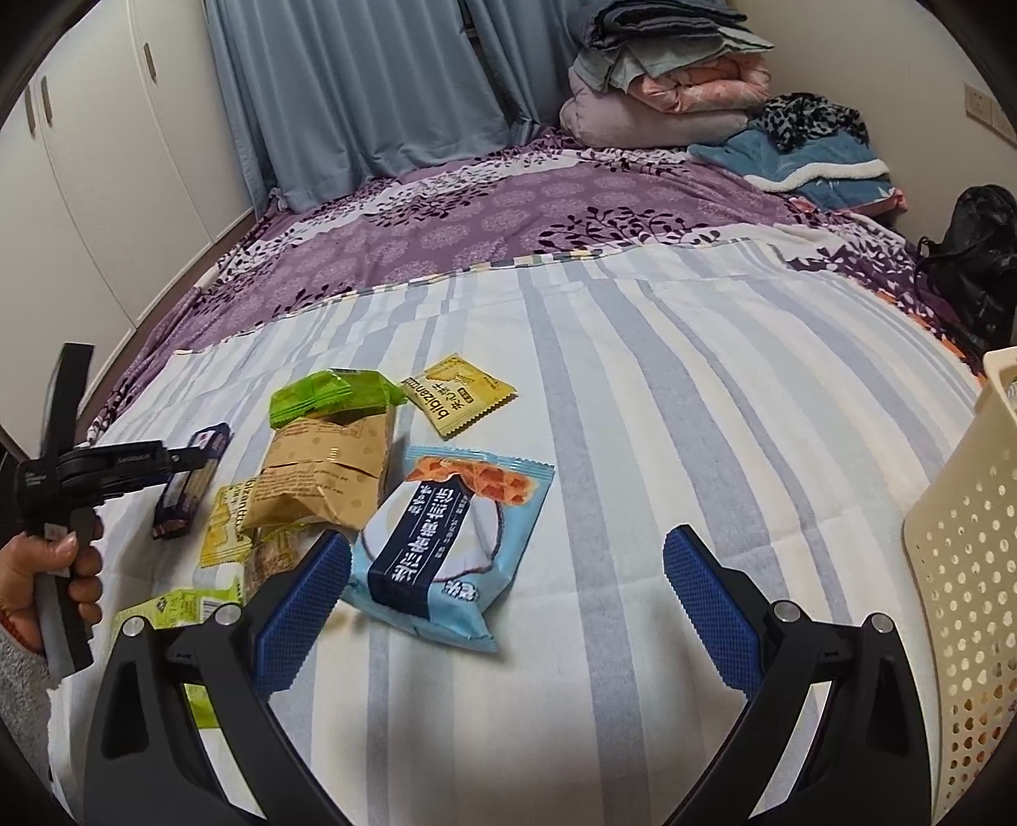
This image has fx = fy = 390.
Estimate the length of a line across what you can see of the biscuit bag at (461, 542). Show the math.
True span ≈ 6.6 cm
Edge pixels: (375, 514), (519, 562)
Span in pixels = √((519 − 375)² + (562 − 514)²) = 152 px
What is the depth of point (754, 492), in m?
0.16
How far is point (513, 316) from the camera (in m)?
0.34
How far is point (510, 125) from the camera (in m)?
1.06
